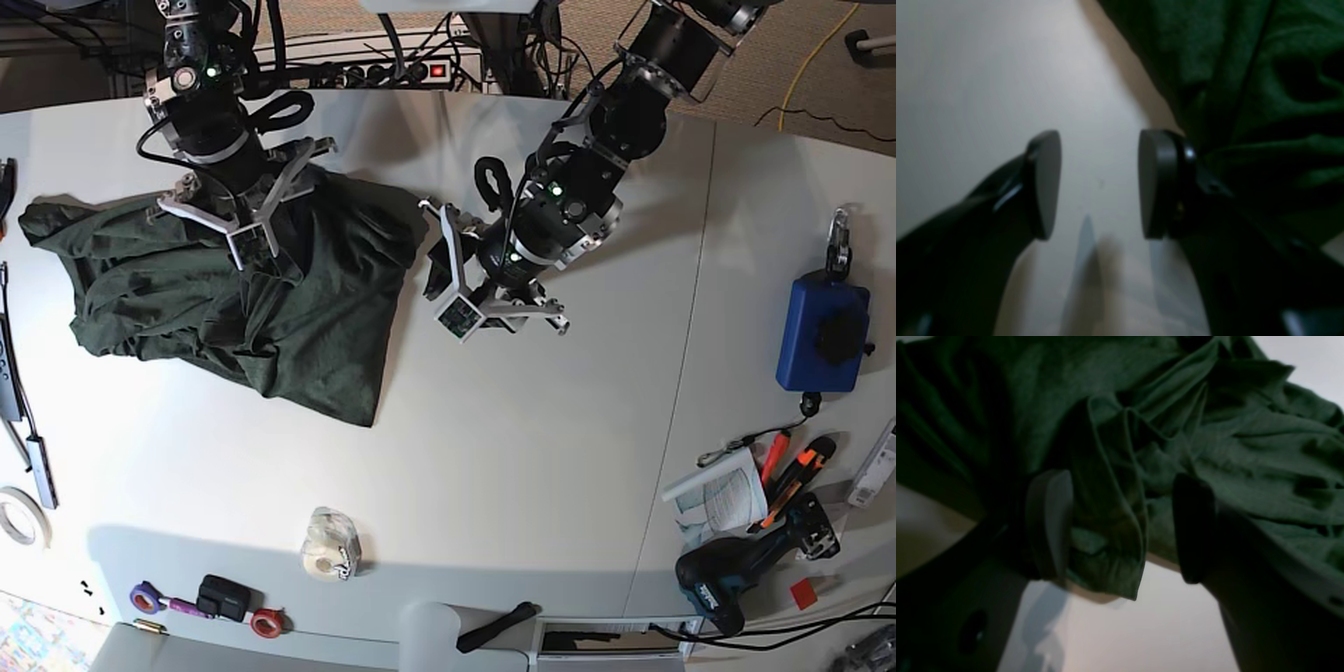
Prompt: Please tell me whether point (989, 197) or the t-shirt located at (1295, 93) is farther from the camera. Return JSON.
Response: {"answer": "t-shirt located at (1295, 93)"}

Prompt: So how far away from us is point (1218, 82) in this picture in mm? Return JSON.
Response: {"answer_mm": 128}

Prompt: How much distance separates the camera from point (1013, 86) in mm? Return JSON.
Response: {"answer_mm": 145}

